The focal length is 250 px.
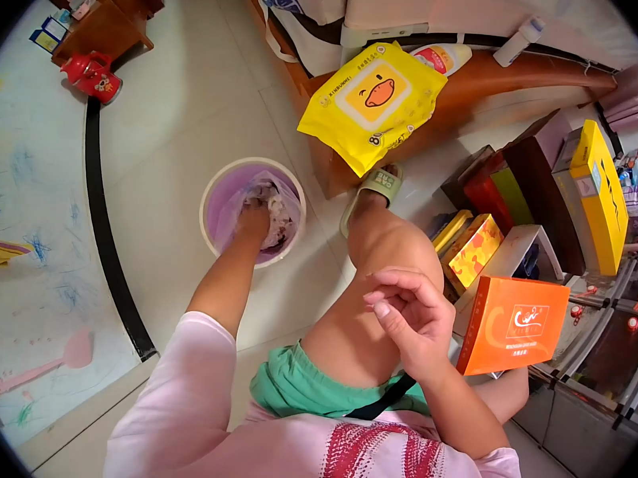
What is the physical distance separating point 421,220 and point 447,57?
505mm

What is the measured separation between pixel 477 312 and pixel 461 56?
408 millimetres

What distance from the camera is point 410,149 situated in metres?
0.66

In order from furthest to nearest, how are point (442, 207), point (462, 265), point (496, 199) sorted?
point (442, 207), point (496, 199), point (462, 265)

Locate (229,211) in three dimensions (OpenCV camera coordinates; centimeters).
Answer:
(-18.5, -5.6, 47.9)

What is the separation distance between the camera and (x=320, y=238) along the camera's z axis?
731 millimetres

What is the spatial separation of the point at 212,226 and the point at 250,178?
0.434 feet

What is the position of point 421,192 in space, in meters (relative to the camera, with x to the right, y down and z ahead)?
(0.468, -0.213, 1.041)

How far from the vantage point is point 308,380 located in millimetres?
284

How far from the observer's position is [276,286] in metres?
0.75

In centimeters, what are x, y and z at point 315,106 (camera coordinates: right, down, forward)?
(-0.4, -14.5, 24.1)

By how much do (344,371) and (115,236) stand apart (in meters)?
0.99

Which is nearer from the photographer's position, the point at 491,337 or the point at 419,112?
the point at 419,112

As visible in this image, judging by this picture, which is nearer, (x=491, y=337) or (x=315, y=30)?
(x=315, y=30)

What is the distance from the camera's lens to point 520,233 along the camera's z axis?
38.6cm

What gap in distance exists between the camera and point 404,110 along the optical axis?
256 millimetres

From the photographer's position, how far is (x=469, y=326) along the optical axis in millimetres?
318

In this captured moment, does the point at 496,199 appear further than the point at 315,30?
Yes

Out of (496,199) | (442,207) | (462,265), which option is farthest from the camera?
(442,207)

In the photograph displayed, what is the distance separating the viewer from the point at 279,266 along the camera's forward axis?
742 millimetres

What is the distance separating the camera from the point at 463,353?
1.034ft

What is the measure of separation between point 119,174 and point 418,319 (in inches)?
42.78

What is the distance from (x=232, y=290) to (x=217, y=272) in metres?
0.04
